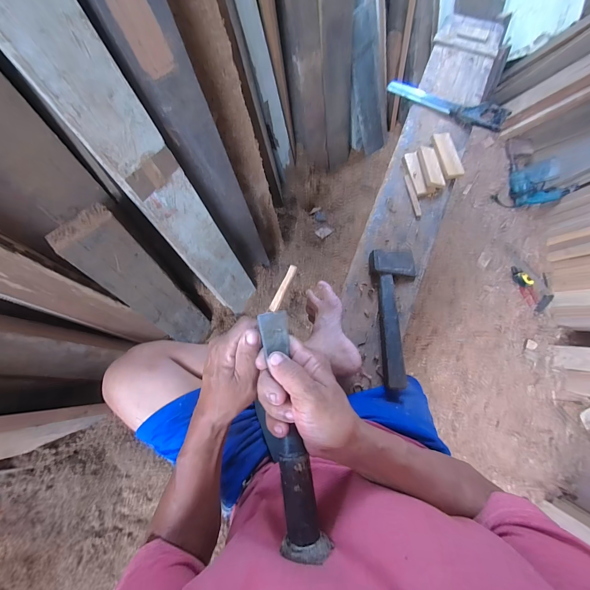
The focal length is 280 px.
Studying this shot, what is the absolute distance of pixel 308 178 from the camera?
125.8 cm

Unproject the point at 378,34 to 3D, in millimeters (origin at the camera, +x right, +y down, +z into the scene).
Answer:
(314, -974, 1063)

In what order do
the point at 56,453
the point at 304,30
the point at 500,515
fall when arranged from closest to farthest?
the point at 500,515 < the point at 56,453 < the point at 304,30

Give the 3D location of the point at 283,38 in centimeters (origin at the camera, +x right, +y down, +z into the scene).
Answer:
(-3.7, -80.7, 89.4)

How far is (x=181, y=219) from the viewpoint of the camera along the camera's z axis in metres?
0.710

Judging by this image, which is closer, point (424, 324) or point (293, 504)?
point (293, 504)

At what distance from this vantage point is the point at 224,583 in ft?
0.761

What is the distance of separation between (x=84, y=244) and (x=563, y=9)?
2.016 meters

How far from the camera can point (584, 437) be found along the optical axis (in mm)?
1170

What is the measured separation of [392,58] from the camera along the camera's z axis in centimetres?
120.9

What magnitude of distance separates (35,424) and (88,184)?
22.00 inches

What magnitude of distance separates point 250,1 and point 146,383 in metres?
0.973

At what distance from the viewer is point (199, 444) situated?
32.9 cm

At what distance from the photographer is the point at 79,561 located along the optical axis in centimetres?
77.4

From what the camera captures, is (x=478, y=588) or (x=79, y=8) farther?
(x=79, y=8)

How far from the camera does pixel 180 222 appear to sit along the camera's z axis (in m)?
0.711

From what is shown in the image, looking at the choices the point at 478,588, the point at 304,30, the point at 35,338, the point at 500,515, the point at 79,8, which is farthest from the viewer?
the point at 304,30

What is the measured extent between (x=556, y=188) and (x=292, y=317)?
53.76 inches

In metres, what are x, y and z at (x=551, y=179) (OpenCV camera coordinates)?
(1.190, -0.536, 1.314)

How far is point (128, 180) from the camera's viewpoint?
585 millimetres

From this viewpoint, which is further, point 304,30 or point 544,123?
point 544,123

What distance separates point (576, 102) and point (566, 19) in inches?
15.29

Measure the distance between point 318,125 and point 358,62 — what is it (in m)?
0.250
